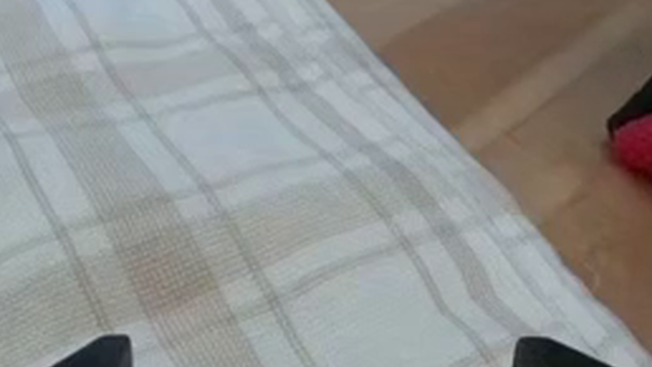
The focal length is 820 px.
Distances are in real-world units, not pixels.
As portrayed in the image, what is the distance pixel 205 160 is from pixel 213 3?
0.076m

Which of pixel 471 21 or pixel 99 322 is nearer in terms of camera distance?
pixel 99 322

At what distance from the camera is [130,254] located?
0.222 metres

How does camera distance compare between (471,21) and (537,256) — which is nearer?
(537,256)

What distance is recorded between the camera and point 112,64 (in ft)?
0.862

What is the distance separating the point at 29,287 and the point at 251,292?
59 mm

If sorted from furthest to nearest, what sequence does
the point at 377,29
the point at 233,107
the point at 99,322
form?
1. the point at 377,29
2. the point at 233,107
3. the point at 99,322

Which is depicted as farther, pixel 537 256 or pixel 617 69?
pixel 617 69

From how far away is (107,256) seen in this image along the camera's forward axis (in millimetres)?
219

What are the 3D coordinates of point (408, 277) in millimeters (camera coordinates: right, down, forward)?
(23, 27, 240)

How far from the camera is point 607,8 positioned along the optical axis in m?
0.389

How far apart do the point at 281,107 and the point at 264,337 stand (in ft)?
0.264

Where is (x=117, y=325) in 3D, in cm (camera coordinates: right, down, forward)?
(-5.4, 3.6, 20.4)

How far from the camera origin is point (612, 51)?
1.186 feet

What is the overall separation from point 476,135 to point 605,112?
61 millimetres

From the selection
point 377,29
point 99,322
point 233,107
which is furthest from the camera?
point 377,29

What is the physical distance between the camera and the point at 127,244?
22.4 centimetres

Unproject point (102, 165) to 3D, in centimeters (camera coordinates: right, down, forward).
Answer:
(-6.7, -0.5, 23.9)

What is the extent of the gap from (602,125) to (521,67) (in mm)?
41

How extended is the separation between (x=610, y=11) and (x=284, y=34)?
0.174 meters

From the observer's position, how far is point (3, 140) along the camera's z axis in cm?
23.2

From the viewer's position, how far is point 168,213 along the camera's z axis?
0.235m

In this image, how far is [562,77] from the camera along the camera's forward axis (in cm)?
34.2
